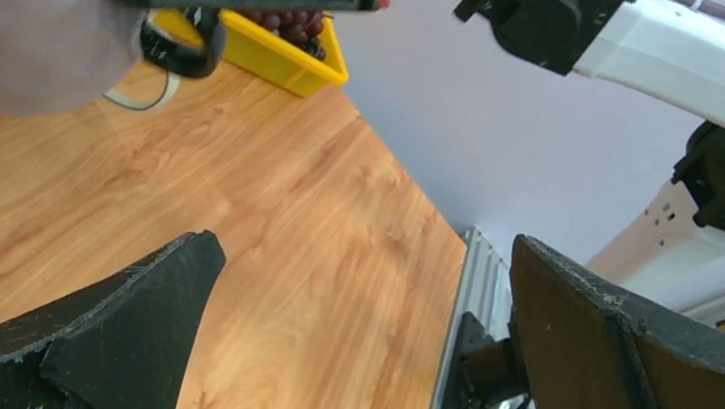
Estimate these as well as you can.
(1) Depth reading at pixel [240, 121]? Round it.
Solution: 59 centimeters
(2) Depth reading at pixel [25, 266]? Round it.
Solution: 35 centimeters
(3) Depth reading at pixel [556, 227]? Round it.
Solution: 89 centimeters
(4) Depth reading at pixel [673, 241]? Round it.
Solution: 46 centimeters
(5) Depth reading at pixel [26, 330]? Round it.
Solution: 8 centimeters
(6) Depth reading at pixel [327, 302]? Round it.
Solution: 55 centimeters
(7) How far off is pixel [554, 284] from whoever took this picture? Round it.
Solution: 12 centimeters
